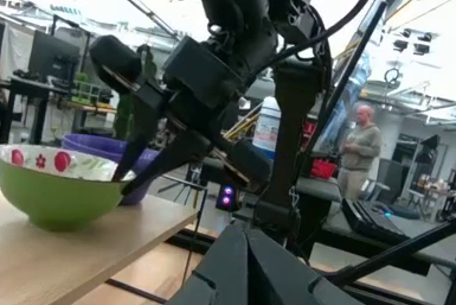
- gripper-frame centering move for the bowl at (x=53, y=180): Left by 13.5 centimeters; down by 4.8 centimeters
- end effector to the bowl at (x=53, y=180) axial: 18.2 centimeters
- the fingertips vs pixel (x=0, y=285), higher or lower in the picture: Higher
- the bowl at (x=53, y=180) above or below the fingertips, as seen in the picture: Above
